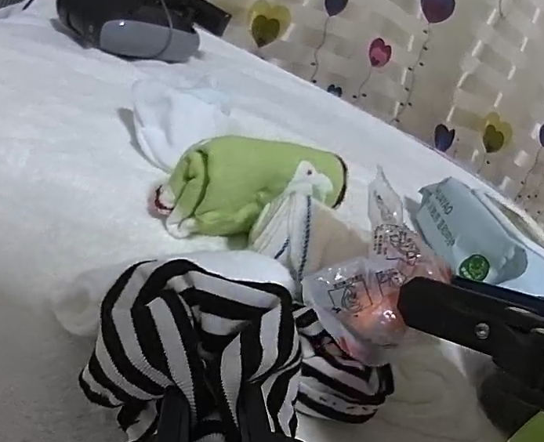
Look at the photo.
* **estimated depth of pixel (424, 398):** 23.3 cm
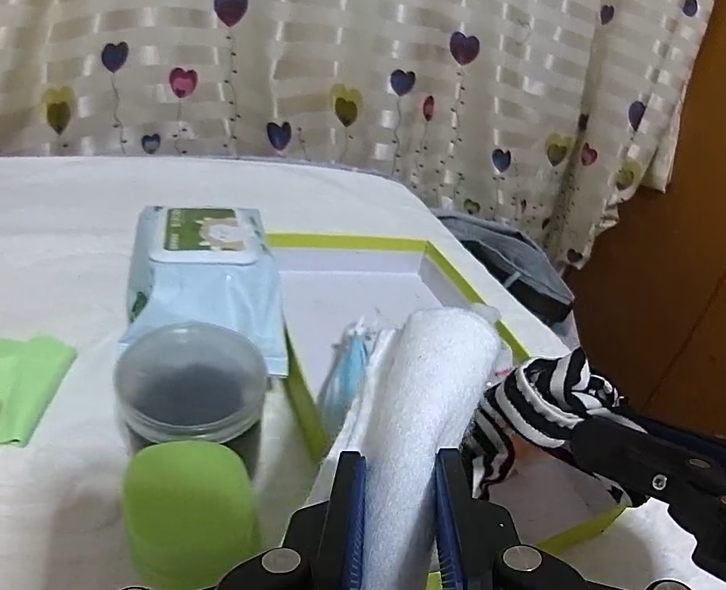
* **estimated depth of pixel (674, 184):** 88.6 cm
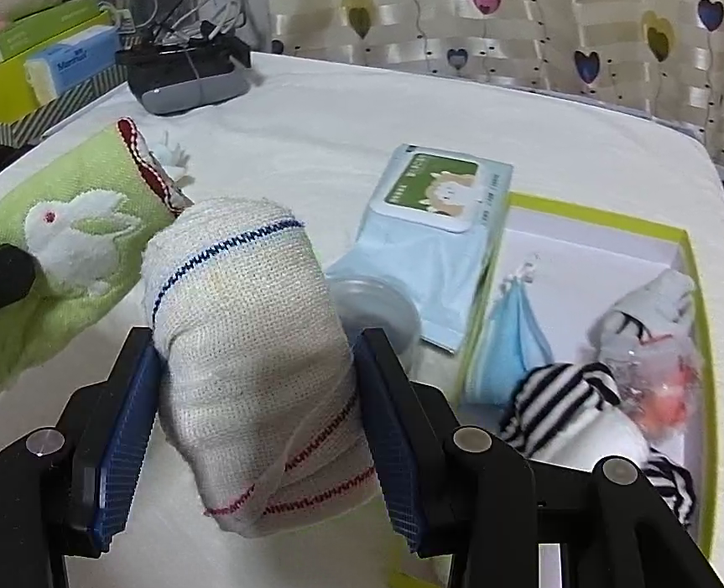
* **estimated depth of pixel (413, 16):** 69.3 cm
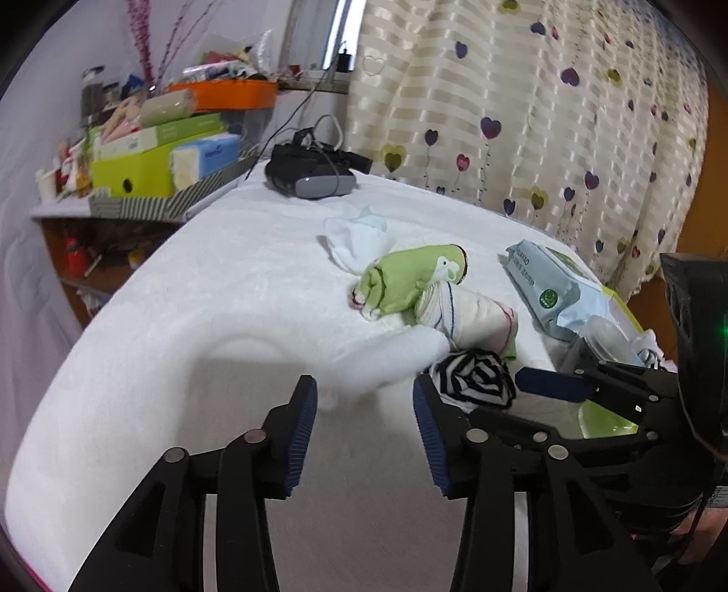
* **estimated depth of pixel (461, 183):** 70.3 cm
